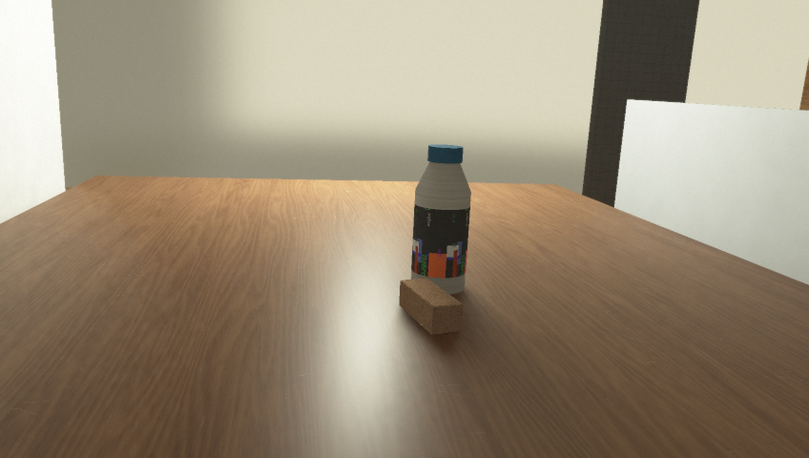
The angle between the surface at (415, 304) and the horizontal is 90°.
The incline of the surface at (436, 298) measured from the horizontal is 0°.
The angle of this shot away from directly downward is 77°.
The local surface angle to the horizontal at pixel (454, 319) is 90°.
